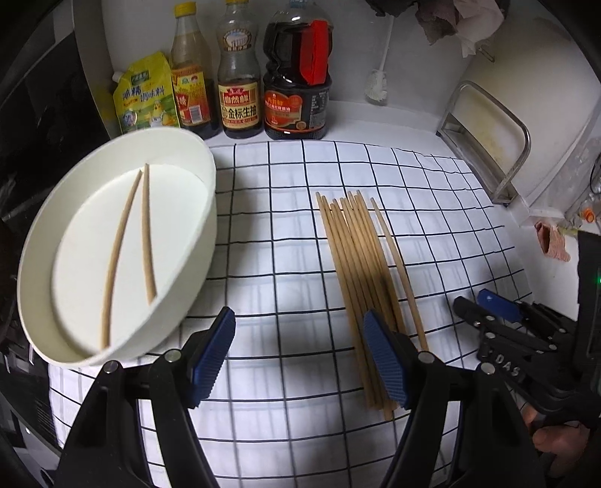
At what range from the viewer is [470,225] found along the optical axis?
0.27 metres

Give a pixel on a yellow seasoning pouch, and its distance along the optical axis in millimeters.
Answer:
(145, 95), 263 millimeters

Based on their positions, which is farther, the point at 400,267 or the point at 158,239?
the point at 400,267

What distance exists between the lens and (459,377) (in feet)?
0.20

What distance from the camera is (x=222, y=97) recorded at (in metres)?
0.27

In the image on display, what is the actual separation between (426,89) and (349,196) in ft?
1.09

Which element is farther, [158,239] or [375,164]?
[375,164]

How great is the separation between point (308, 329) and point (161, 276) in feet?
0.47

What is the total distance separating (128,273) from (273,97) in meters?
0.29

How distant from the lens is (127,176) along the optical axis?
250 millimetres

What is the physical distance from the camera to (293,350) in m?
0.19

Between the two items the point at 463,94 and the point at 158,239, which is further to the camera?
the point at 463,94

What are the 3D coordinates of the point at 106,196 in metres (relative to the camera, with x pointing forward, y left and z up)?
(0.232, 0.272, 0.079)

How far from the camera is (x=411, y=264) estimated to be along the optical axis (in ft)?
0.78

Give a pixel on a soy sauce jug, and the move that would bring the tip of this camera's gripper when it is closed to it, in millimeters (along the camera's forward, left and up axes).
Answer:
(296, 94), offset (124, 4, 245)

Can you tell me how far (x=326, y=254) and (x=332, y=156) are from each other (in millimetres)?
148

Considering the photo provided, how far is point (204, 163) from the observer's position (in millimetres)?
209

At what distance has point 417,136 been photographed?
39.2cm

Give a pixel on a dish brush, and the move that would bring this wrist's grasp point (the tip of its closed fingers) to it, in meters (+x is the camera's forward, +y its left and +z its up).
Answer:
[377,84], offset (0.186, -0.141, 0.338)

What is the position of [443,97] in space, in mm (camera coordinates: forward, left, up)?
(340, -310, 333)
